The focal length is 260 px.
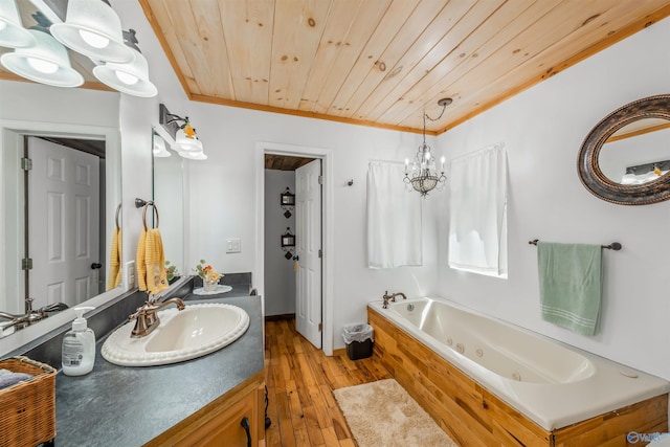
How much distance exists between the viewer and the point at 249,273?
2.29 meters

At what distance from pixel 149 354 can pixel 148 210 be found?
0.90 meters

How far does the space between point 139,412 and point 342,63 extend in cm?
197

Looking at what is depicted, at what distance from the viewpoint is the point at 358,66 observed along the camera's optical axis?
1.77 meters

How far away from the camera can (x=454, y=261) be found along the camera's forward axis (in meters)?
2.62

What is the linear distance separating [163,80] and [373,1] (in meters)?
1.37

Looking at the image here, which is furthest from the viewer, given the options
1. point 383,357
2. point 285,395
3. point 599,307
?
point 383,357

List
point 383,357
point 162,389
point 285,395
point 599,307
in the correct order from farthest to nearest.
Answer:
1. point 383,357
2. point 285,395
3. point 599,307
4. point 162,389

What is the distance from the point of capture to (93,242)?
3.19 feet

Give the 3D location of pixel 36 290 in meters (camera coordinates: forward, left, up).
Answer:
(0.75, 0.87, -0.19)

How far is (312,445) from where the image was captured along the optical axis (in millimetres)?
1543

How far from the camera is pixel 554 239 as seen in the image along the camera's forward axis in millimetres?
1812

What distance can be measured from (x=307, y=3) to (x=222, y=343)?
157 cm

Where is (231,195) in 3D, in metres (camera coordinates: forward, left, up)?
(2.29, 0.92, 0.25)

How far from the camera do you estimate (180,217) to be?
6.59 feet

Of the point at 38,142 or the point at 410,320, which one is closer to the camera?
the point at 38,142

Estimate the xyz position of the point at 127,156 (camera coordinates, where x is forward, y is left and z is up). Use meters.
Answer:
(1.20, 0.97, 0.31)

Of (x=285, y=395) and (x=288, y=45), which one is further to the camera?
(x=285, y=395)

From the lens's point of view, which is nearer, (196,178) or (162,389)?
(162,389)

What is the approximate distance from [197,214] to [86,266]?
131 centimetres

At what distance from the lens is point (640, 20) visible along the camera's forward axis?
1367 mm

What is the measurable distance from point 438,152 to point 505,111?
834 mm

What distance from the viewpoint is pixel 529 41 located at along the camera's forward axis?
59.5 inches
